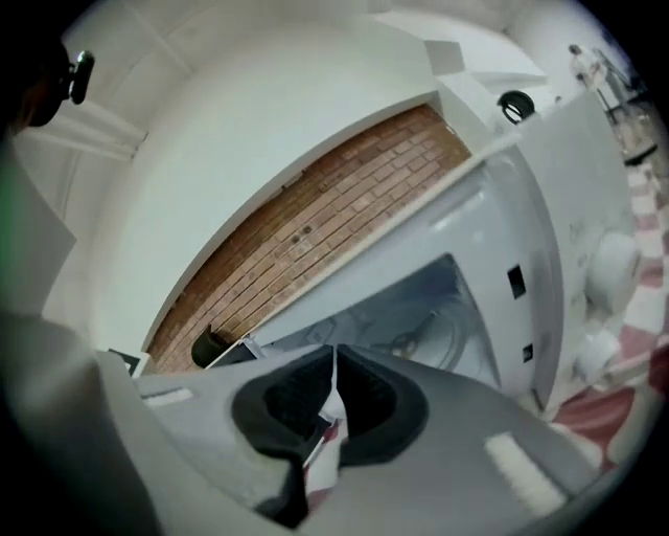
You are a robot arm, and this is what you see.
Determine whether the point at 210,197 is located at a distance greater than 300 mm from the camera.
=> Yes
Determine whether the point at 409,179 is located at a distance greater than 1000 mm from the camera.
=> No
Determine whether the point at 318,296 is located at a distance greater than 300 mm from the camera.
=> No
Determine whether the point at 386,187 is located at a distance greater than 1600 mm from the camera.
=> No
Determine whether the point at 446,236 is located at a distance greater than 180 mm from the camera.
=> No
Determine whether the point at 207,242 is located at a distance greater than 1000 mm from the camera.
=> No
